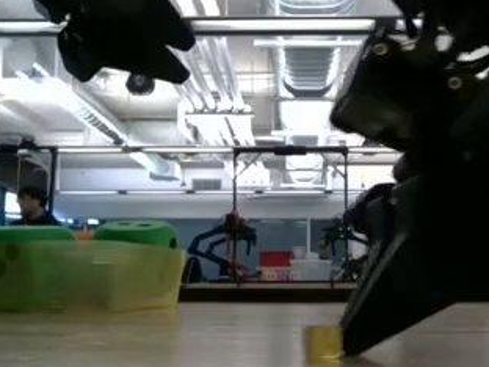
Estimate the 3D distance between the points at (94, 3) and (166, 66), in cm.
7.0
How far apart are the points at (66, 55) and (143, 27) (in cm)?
10.7
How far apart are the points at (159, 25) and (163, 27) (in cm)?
0.3
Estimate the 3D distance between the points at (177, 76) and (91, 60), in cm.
6.4
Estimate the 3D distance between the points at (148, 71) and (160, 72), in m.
0.009
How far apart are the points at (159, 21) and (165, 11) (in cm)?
0.7
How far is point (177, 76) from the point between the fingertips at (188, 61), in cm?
2.3
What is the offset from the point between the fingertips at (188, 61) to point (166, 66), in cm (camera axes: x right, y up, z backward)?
-1.9, 0.3, -1.9
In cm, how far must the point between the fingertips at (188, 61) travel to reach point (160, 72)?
2.9
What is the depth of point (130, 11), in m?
0.299
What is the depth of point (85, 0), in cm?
29.7
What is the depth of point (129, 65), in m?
0.355
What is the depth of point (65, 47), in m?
0.376
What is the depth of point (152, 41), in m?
0.363
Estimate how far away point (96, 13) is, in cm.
36.0
